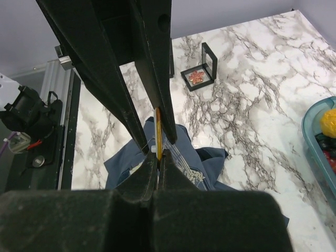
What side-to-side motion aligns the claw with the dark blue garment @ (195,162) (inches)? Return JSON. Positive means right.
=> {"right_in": 2.0}
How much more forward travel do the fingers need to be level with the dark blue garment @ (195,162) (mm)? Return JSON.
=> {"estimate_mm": 96}
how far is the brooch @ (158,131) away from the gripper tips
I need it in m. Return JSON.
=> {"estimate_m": 0.023}
